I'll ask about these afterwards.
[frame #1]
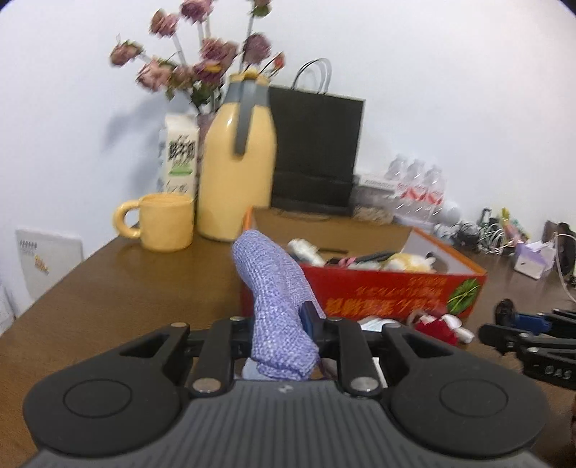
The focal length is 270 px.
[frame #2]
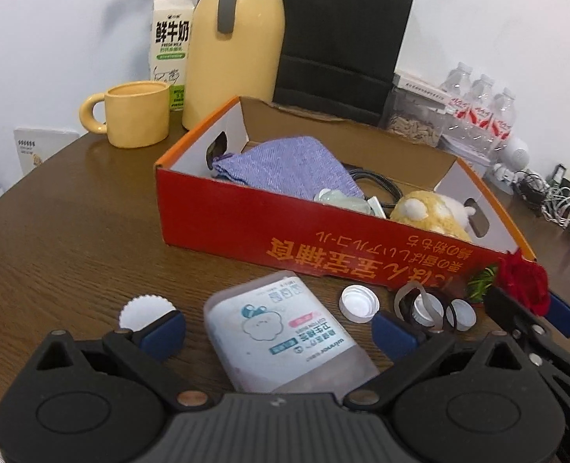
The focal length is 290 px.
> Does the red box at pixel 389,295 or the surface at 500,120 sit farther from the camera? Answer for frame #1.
the surface at 500,120
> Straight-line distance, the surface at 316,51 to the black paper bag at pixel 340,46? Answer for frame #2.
~4.3 cm
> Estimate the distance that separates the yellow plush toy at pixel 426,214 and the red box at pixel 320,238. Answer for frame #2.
~11.5 cm
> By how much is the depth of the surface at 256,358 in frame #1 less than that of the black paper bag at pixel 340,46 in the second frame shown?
33.1 cm
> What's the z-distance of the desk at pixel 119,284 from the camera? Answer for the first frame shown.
~28.8 cm
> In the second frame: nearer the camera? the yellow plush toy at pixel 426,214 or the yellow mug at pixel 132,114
the yellow plush toy
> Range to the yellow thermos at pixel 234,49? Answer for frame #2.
~32.7 cm
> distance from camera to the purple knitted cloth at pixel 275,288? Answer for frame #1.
~13.3 cm
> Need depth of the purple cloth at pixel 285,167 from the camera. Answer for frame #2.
~26.5 cm
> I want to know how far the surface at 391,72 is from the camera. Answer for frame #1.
~62.0 cm
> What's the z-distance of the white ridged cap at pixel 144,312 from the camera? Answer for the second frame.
~15.9 cm
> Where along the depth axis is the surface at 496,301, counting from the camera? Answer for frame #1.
~37.8 cm
